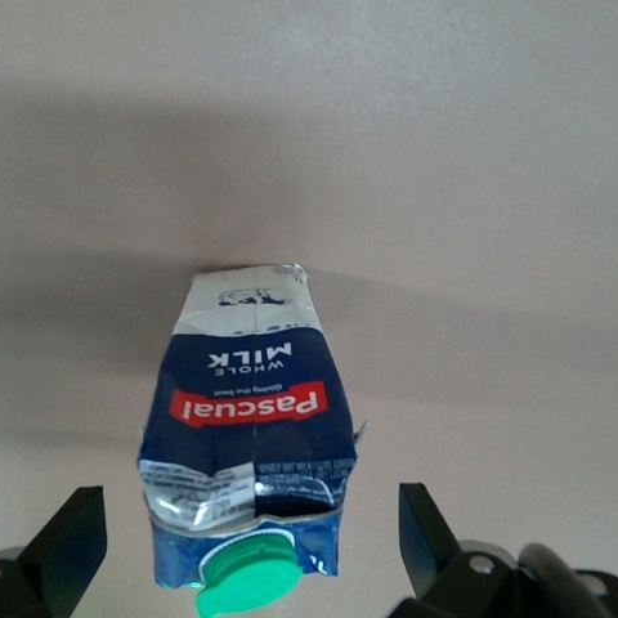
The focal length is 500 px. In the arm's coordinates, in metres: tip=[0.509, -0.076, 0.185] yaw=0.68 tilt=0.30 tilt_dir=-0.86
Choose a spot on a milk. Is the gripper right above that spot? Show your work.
Milk: pixel (246, 439)
Spot straight below the gripper: (252, 492)
Gap right in the image ≈ -0.001 m
Gap up in the image ≈ 0.020 m
Image right, in the arm's axes = (cos(yaw), sin(yaw)) = (cos(0.68), sin(0.68)) = (0.778, 0.629)
Image up, in the arm's axes = (-sin(yaw), cos(yaw)) = (-0.629, 0.778)
Move = gap right × image right + gap up × image up = -0.001 × (0.778, 0.629) + 0.020 × (-0.629, 0.778) = (-0.013, 0.015) m
New position = tip + move = (0.509, -0.076) + (-0.013, 0.015) = (0.496, -0.061) m
Length of the move = √((-0.013)² + 0.015²) = 0.01985 m
Lined up (within 0.02 m)? 0.01985 < 0.02, so yes
